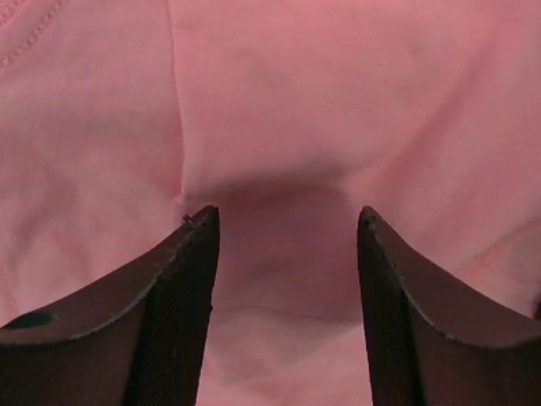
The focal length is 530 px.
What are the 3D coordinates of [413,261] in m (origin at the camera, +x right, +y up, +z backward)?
(0.029, -0.012, -0.108)

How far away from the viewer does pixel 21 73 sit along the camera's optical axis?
14.4cm

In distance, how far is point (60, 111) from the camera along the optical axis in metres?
0.15

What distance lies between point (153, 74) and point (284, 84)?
3.6 cm

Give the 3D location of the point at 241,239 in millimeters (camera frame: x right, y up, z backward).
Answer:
(-9, -11, -164)

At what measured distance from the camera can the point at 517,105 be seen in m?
0.15

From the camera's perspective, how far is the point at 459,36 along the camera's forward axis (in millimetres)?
147

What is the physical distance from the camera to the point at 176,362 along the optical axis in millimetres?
108

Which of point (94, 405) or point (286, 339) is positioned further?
point (286, 339)

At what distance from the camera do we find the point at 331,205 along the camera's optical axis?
6.35 inches

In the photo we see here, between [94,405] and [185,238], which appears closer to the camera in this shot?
[94,405]

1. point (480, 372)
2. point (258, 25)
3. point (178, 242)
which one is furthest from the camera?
point (258, 25)

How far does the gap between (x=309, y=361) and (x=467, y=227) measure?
68mm

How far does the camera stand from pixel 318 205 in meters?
0.16

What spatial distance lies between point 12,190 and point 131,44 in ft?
0.18

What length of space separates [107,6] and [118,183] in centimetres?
4.9

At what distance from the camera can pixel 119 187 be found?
6.16 inches

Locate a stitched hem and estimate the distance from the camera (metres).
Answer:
(3,10), 0.139 metres
